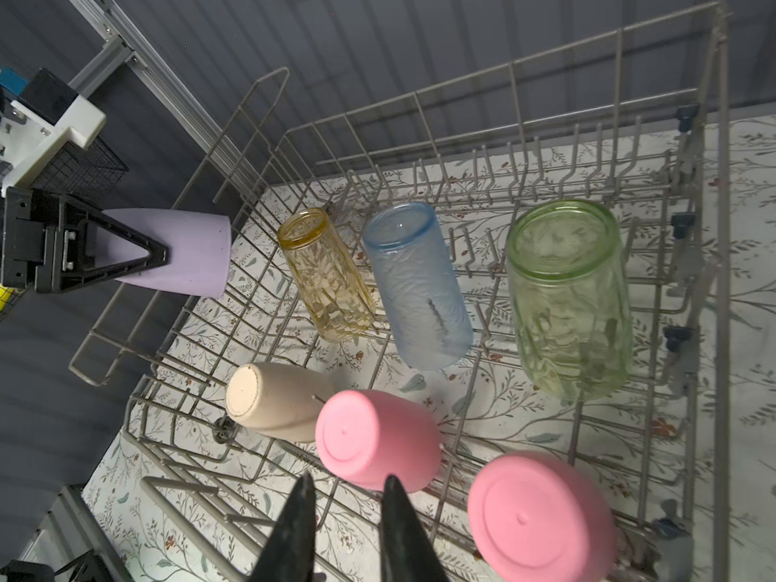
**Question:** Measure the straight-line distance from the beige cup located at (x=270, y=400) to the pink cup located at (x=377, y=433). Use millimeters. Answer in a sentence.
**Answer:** The distance separating the beige cup located at (x=270, y=400) and the pink cup located at (x=377, y=433) is roughly 124 millimeters.

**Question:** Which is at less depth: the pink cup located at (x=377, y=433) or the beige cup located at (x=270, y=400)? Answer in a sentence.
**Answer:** In this photo, of the pink cup located at (x=377, y=433) and the beige cup located at (x=270, y=400), the one closer to the camera is the pink cup.

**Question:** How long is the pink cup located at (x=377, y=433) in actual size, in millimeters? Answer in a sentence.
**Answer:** End to end, the pink cup located at (x=377, y=433) spans about 106 millimeters.

